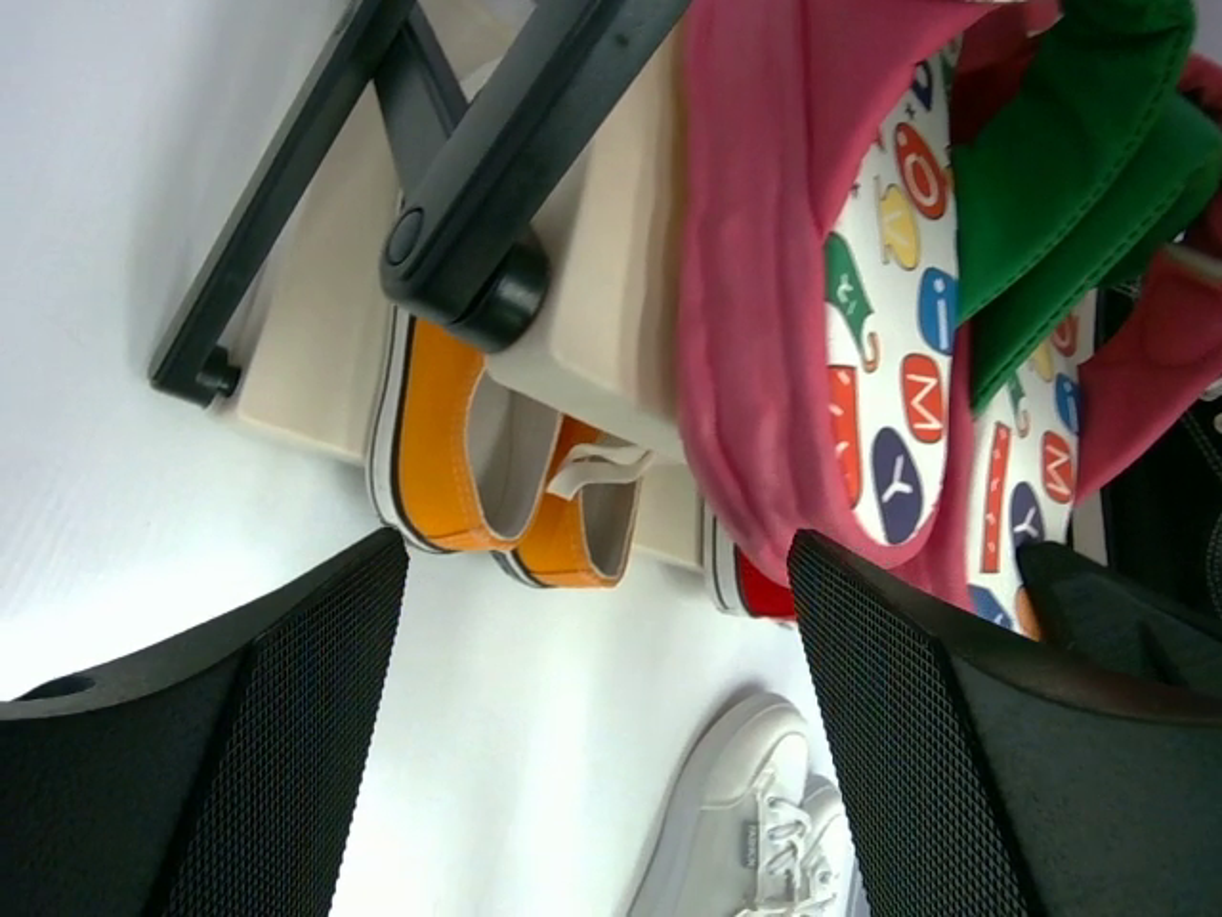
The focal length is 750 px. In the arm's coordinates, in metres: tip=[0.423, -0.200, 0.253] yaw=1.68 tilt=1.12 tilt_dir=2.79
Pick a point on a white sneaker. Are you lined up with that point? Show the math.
White sneaker: pixel (739, 851)
Where the gripper would land if it went straight down: (224, 529)
Offset right in the image: about 0.299 m
Offset up in the image: about -0.211 m
Image right, in the arm's axes = (cos(yaw), sin(yaw)) = (cos(1.68), sin(1.68)) = (-0.109, 0.994)
Image up, in the arm's axes = (-sin(yaw), cos(yaw)) = (-0.994, -0.109)
Move = offset right * image right + offset up * image up = 0.299 * (-0.109, 0.994) + (-0.211) * (-0.994, -0.109) = (0.177, 0.320) m
Goal = tip + move = (0.423, -0.200) + (0.177, 0.320) = (0.600, 0.120) m
Distance to move = sqrt(0.177^2 + 0.320^2) = 0.366 m
Lined up (within 0.02 m)? 0.366 >= 0.02, so no
